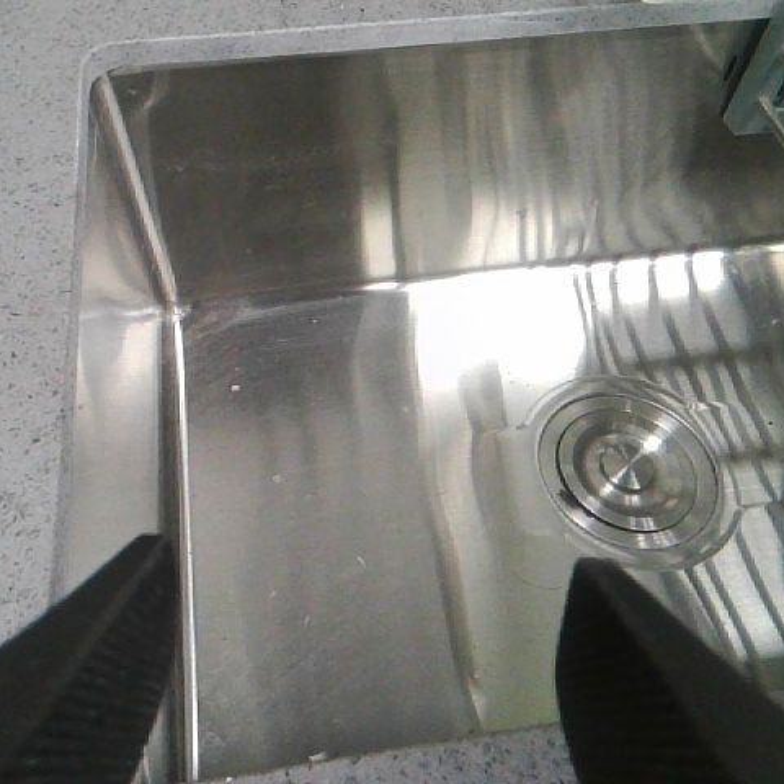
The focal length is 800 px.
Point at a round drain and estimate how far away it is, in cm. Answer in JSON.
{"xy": [626, 466], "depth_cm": 50.6}
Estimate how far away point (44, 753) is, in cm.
7.0
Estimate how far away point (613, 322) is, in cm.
56.5
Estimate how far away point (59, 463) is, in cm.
26.6
